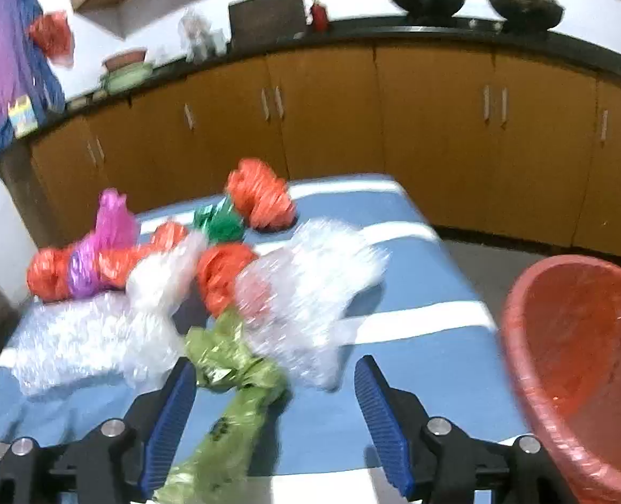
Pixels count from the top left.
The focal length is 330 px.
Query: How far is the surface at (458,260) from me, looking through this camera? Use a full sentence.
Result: The distance from the camera to the surface at (458,260) is 1085 mm.
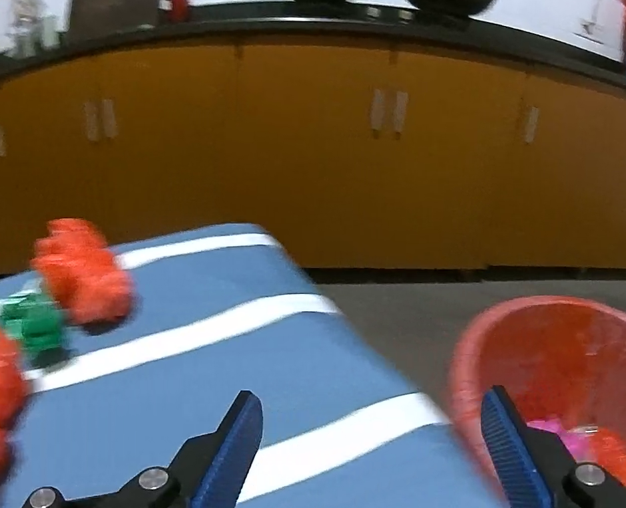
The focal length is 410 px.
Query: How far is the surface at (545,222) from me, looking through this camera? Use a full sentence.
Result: The distance from the camera to the surface at (545,222) is 1140 mm.
